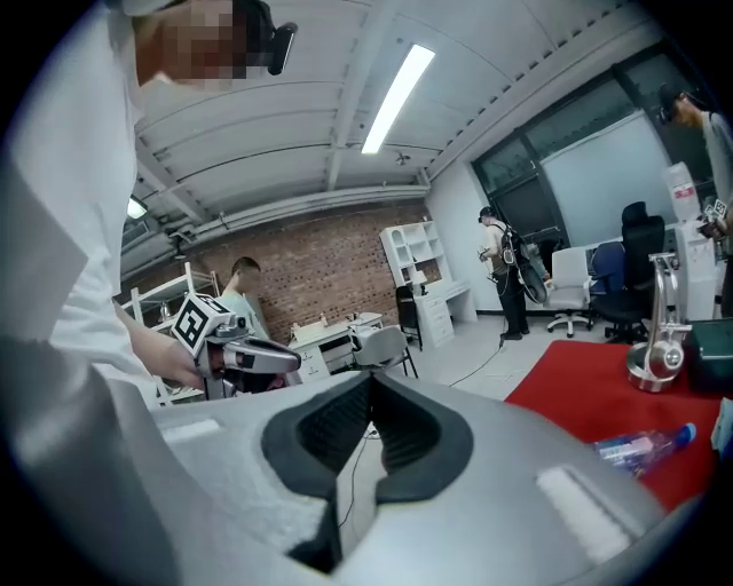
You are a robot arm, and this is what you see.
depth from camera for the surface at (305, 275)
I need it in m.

About 2.426 meters from the camera.

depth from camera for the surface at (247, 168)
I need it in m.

About 1.556 meters from the camera.

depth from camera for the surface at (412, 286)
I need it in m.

About 2.610 meters from the camera.

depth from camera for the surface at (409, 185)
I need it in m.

About 2.576 meters from the camera.

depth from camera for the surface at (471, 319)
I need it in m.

About 2.637 meters from the camera.

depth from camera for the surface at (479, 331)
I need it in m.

About 2.204 meters from the camera.

